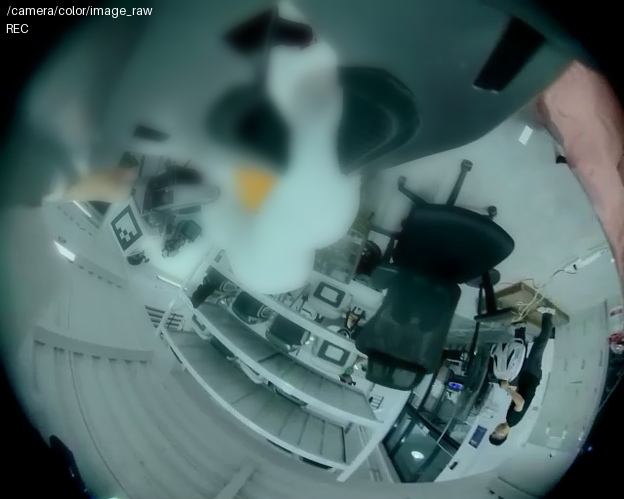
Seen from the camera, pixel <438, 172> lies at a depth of 0.630 m.
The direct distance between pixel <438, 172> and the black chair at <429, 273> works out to 0.581 m.
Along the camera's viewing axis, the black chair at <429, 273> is 0.710 m out.
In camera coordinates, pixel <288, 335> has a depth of 0.951 m.
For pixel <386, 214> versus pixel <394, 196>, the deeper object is pixel <386, 214>.
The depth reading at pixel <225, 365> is 1.078 m.
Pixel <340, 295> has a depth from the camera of 1.052 m.
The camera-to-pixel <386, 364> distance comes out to 0.614 m.
